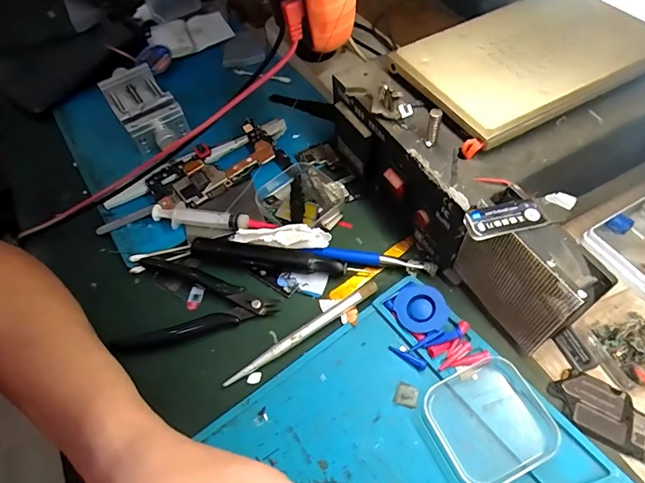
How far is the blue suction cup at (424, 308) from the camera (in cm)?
30.7
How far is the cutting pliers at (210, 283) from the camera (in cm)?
33.6
